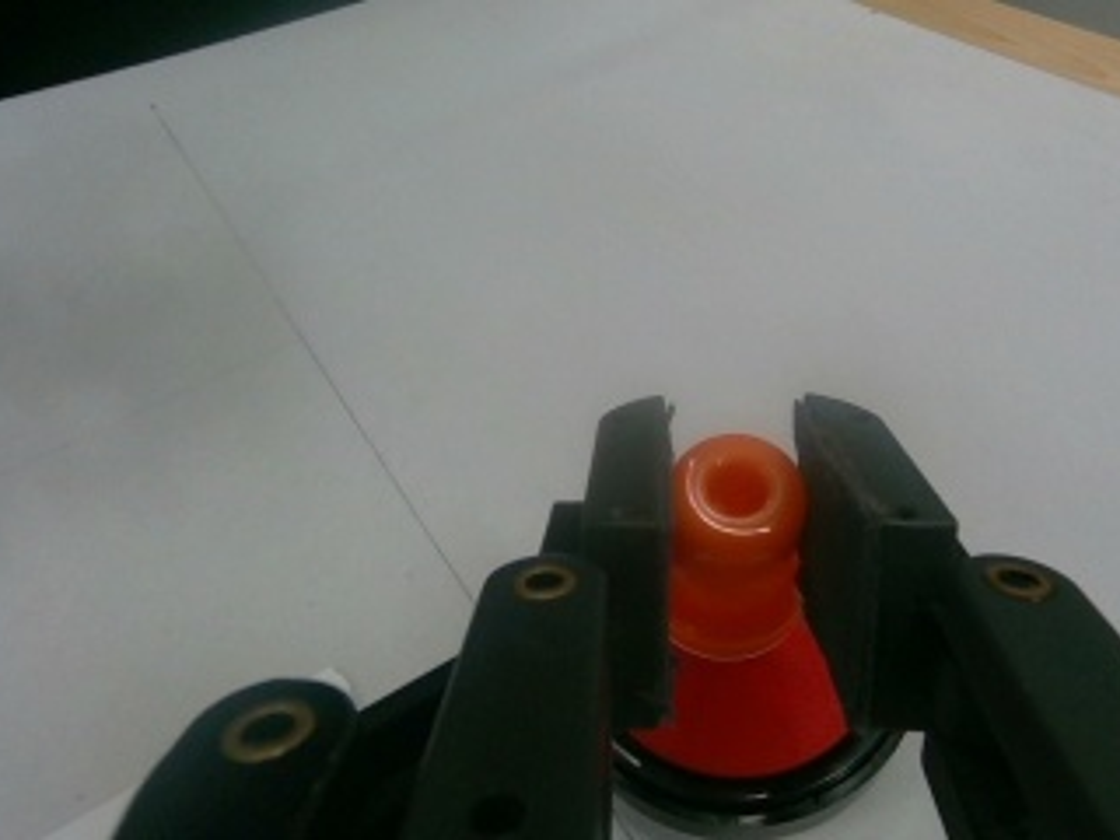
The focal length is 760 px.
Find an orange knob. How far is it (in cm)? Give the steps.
Pixel: (736, 481)
Endpoints: (734, 660), (739, 436)
Span in the image = √((739 - 734)² + (660 - 436)²) = 224 px
Actual span ≈ 3.0 cm
Distance = focal length × actual span / span in the image = 760 × 3.0 / 224 = 10.2 cm
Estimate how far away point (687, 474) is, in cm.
9.5
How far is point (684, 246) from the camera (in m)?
0.24
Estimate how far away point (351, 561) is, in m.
0.17
